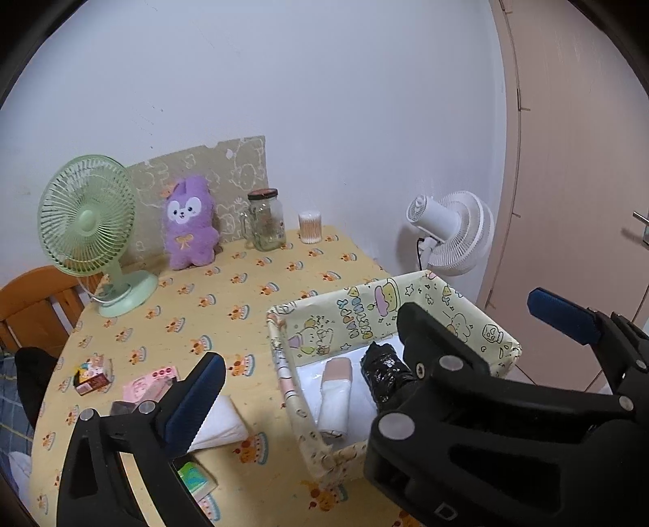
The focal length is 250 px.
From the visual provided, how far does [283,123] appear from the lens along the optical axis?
564 mm

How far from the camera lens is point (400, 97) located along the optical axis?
0.619m

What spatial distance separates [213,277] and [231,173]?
290 millimetres

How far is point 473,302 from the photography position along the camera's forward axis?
4.184 feet

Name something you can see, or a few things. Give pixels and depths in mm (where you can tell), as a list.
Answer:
- pink packet [151,381]: 256 mm
- green table fan [91,226]
- folded white cloth [219,422]: 195 mm
- purple plush rabbit [188,228]: 507 mm
- little printed box [91,374]
- dark lid [263,194]: 535 mm

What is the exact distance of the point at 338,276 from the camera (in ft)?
1.577

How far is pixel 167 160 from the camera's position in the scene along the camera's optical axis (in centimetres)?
49.1

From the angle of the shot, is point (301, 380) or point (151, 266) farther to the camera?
point (151, 266)

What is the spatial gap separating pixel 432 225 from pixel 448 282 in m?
0.571

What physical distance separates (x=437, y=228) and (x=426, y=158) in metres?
0.293

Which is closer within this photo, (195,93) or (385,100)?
(195,93)

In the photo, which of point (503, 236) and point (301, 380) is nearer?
point (301, 380)

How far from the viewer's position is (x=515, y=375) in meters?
1.023

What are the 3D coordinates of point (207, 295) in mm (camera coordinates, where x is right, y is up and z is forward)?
(-230, -23, 441)

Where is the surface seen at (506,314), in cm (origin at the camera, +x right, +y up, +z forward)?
(95.8, -16.3, 107.8)

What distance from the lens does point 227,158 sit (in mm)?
559

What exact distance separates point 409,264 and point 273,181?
2.051 feet

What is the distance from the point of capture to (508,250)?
38.88 inches
